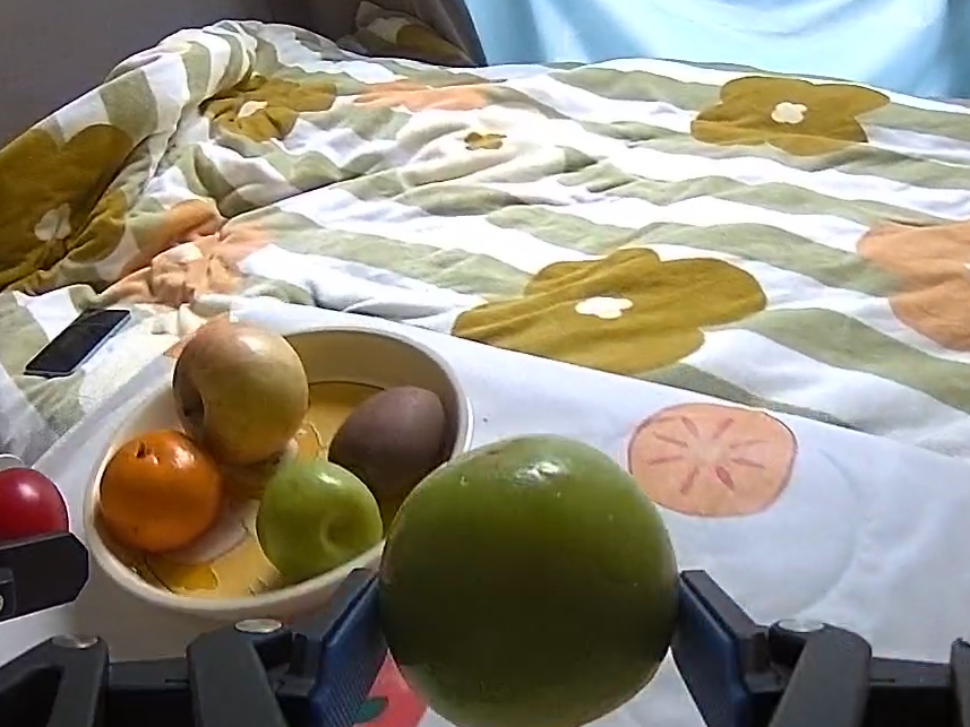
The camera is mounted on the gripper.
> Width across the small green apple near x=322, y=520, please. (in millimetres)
52mm
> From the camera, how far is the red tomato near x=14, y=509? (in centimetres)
18.5cm
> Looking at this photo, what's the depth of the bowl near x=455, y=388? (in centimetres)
40.6cm
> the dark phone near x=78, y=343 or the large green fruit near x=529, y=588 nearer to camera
the large green fruit
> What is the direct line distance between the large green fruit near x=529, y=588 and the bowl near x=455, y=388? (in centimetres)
29.0cm
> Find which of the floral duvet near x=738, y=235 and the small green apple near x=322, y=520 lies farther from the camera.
the floral duvet
